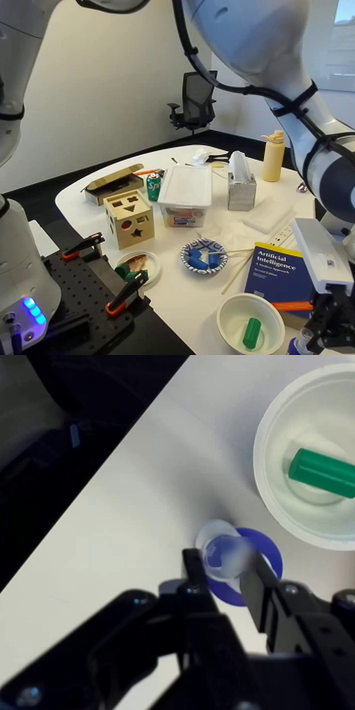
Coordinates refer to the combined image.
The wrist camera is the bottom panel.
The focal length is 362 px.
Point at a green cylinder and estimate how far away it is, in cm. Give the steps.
Location: (327, 473)
Edges: (322, 489), (333, 457)
Size in pixels = sqrt((333 - 322)**2 + (489 - 457)**2) = 34 px
True size ~ 3.0 cm
Distance from the camera = focal length * true size / size in pixels = 362 * 3.0 / 34 = 31.9 cm
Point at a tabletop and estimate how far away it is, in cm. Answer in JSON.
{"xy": [112, 527], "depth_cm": 37.7}
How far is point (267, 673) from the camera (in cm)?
9.0
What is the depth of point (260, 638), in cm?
37.5
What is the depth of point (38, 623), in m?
0.384
